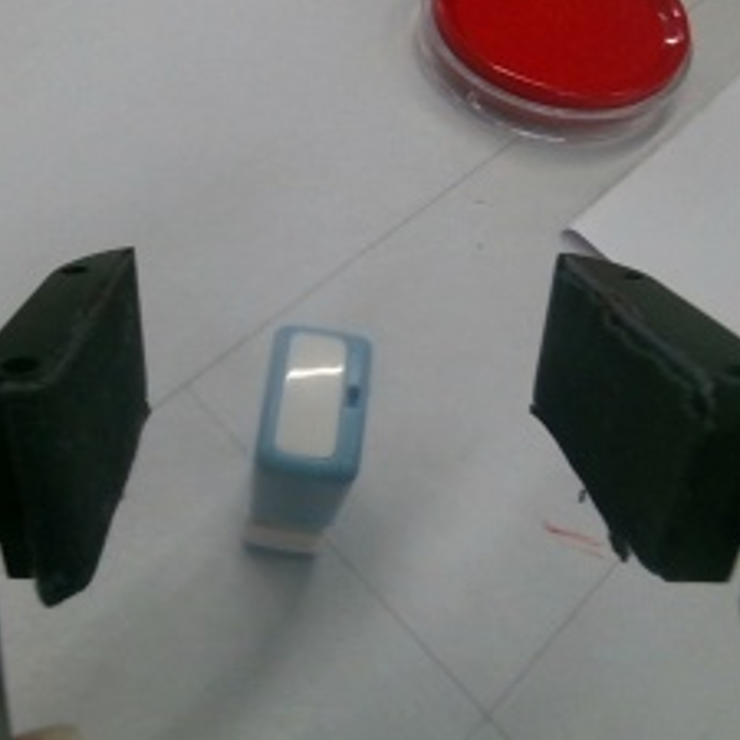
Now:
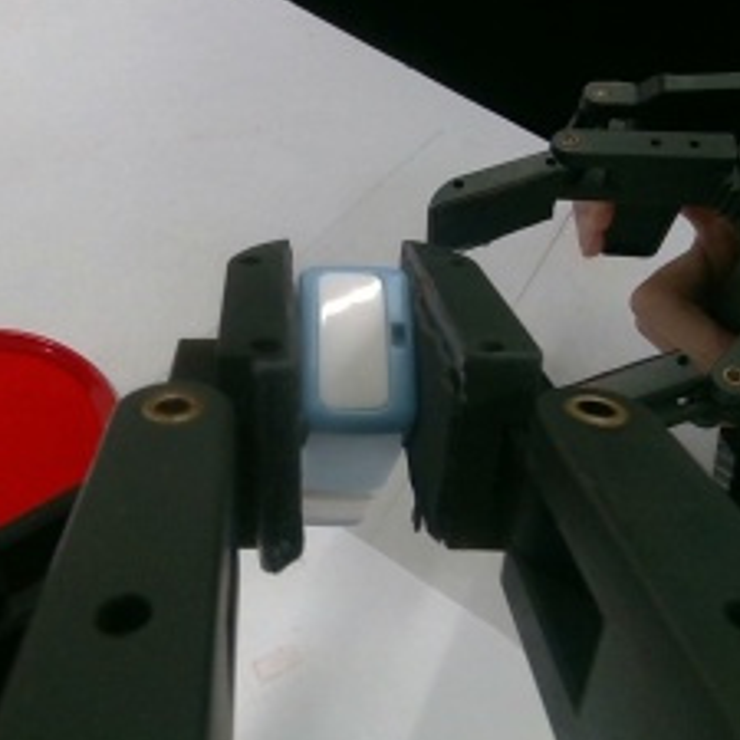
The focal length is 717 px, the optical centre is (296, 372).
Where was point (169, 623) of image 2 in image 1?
on the gripper
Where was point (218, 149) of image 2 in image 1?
out of view
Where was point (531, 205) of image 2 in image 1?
moved
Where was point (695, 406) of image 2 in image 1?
moved
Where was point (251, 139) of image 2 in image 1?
out of view
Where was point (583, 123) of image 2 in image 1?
moved
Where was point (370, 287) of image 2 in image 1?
moved
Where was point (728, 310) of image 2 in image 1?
out of view
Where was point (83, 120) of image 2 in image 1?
out of view
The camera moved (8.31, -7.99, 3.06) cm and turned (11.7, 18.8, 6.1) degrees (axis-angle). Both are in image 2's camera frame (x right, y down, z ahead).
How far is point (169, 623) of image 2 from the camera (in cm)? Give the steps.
Same point in image 1: it moves with the camera, so can't triangulate
Estimated depth: about 5.2 cm
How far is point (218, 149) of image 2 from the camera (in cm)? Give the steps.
Same point in image 1: out of view, so can't triangulate
Estimated depth: about 35.5 cm
